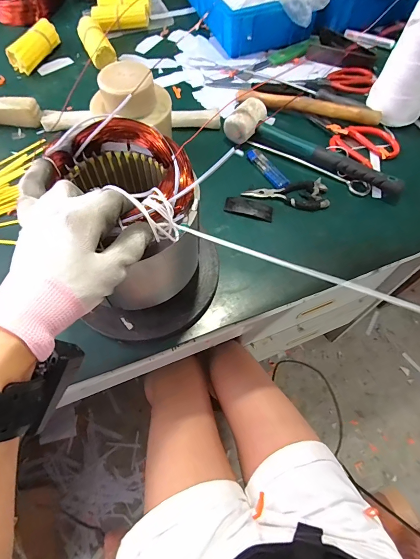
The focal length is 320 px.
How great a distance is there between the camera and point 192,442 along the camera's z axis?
1.723 feet

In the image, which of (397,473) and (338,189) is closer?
(338,189)

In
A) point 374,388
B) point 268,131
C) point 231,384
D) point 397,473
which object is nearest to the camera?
point 268,131

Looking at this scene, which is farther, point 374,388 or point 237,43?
point 374,388

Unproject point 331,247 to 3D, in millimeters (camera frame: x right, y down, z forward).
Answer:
(170, -45, 456)

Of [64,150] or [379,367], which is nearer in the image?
[64,150]

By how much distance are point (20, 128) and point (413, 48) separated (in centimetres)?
62.8

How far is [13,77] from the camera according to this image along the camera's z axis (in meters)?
0.613

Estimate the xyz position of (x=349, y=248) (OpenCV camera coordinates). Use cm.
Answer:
(19.3, -4.3, 45.1)

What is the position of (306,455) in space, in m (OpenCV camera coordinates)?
(0.149, 0.273, 0.502)

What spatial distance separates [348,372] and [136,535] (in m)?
0.860

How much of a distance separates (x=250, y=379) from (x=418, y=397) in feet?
2.604

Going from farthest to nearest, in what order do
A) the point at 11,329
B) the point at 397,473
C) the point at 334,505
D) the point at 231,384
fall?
the point at 397,473 → the point at 231,384 → the point at 334,505 → the point at 11,329

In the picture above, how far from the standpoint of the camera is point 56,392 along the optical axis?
0.836 ft

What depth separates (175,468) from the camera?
0.504 meters

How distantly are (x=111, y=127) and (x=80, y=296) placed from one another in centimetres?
17.9

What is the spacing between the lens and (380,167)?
0.517 meters

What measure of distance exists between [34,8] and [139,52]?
0.896ft

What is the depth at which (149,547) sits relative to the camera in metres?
0.433

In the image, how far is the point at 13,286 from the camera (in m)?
0.212

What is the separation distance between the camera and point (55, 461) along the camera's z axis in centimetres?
94.9

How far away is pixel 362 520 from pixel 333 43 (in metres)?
0.817

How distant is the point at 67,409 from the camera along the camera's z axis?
0.988 meters
